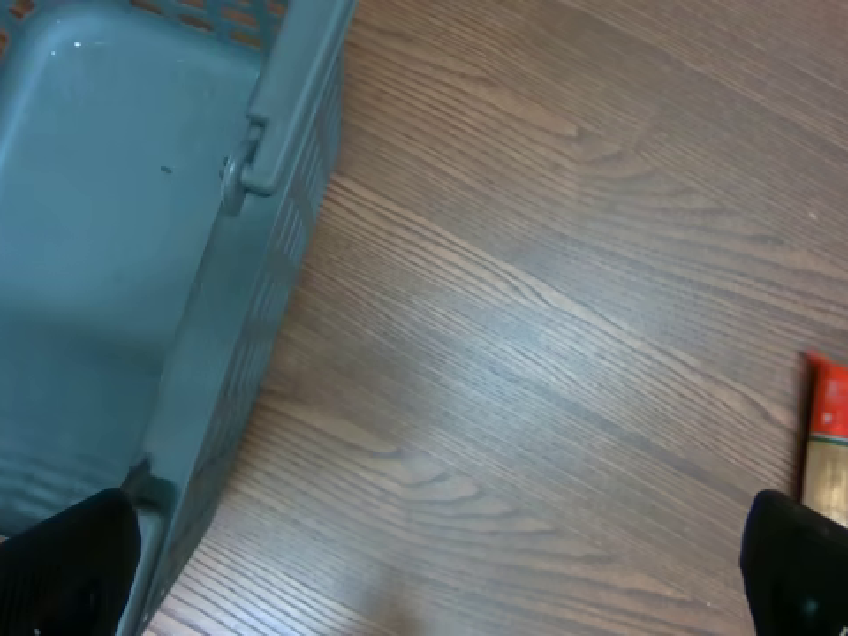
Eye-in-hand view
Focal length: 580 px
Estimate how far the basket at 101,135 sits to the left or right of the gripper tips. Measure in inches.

9.4 in left.

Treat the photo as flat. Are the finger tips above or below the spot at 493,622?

Above.

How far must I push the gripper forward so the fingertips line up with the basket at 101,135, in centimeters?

35.8 cm.

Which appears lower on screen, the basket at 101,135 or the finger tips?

The finger tips.

